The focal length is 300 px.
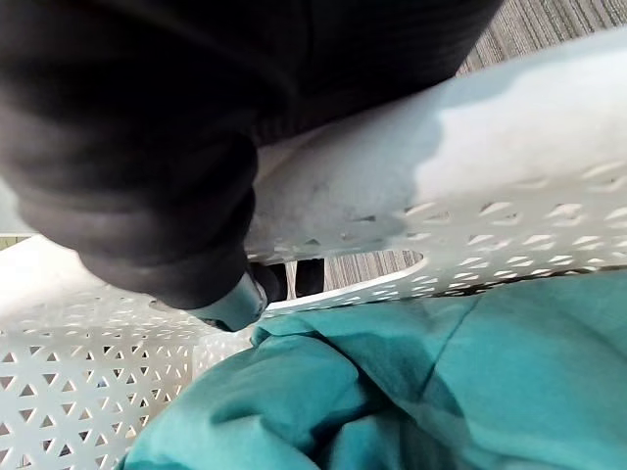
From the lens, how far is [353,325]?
136mm

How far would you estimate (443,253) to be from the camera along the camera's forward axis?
0.328 ft

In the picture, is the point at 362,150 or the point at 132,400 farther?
the point at 132,400

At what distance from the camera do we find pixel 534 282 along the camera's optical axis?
125 mm

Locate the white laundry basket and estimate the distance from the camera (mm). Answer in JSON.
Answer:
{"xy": [509, 147], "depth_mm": 56}

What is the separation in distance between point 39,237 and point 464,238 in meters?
0.14

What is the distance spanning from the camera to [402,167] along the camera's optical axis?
0.06 metres

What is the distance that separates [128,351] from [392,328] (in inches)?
7.25

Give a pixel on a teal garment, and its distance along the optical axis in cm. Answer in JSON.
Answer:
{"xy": [392, 393], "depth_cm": 11.6}

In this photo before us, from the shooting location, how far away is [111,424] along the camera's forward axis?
0.599 ft

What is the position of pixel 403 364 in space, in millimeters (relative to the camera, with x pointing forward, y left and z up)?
(118, -38, -47)

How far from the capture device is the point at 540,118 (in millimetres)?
53

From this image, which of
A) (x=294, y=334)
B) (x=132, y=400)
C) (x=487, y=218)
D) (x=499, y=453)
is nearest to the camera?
(x=487, y=218)

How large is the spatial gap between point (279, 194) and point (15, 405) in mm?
181

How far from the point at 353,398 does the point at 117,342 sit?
16.8 cm

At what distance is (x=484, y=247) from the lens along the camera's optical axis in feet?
0.32

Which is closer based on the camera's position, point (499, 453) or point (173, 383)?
point (499, 453)

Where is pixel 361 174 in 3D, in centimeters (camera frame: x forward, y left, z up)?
(6.7, -1.3, 1.7)

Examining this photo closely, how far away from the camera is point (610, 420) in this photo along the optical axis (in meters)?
0.09
